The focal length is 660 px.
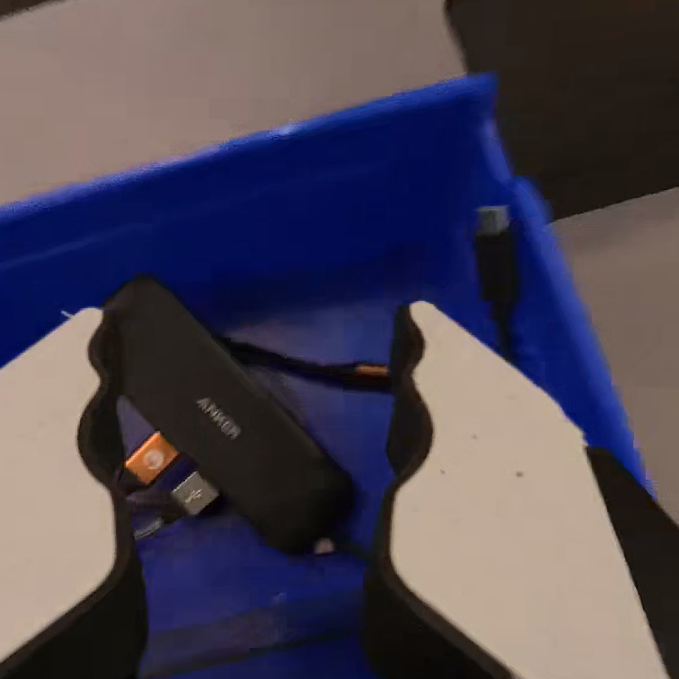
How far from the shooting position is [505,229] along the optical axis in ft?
0.634

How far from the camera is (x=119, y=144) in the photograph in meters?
0.309

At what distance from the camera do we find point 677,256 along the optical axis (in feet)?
0.957

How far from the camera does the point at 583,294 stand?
288 millimetres

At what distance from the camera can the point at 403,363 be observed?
11.9cm

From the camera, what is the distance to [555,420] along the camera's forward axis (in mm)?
99

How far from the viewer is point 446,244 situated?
26.2cm

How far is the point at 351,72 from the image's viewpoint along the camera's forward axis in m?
0.315

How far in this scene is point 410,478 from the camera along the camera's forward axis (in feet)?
0.281
